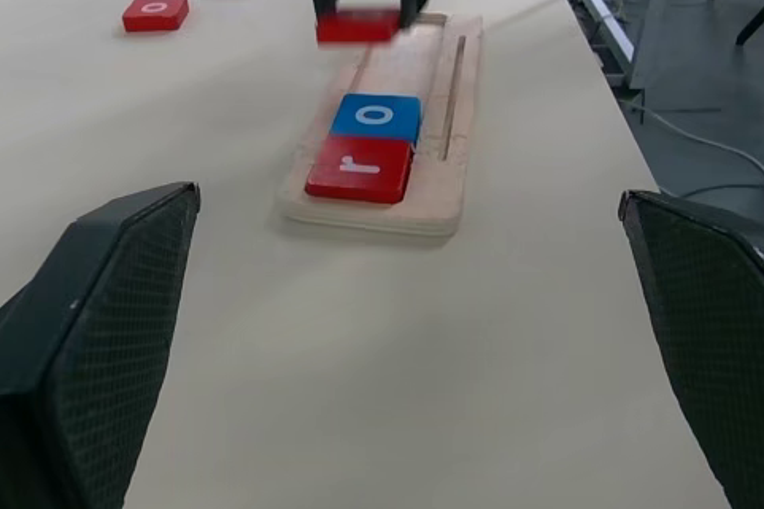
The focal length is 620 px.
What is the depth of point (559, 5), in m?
0.33
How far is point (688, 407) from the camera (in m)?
0.08
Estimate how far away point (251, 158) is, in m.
0.23
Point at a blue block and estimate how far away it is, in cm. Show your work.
Pixel: (370, 116)
Endpoints: (337, 111), (419, 121)
Apparent span = sqrt((419 - 337)^2 + (121 - 111)^2) = 83 px
Actual span ≈ 3.1 cm
Distance from the camera = focal length * actual span / apparent span = 620 * 3.1 / 83 = 23.2 cm
